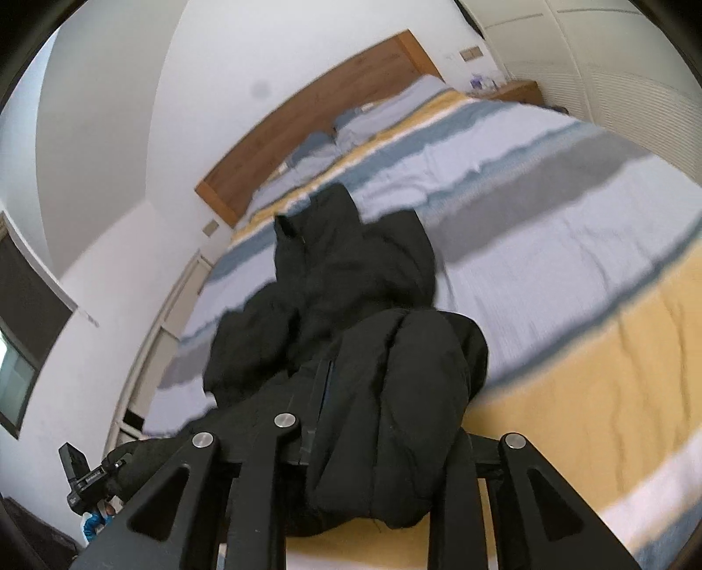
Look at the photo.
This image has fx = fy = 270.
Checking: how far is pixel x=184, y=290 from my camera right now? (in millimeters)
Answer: Roughly 1808 mm from the viewpoint.
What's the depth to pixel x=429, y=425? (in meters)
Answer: About 0.068 m from the camera.
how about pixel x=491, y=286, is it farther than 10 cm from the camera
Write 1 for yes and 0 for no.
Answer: 1
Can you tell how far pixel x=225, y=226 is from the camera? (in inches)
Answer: It's roughly 76.2 in from the lens.
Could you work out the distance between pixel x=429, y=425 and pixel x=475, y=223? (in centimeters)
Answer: Roughly 41.5 cm.
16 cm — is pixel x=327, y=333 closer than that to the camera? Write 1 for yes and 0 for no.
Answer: 0
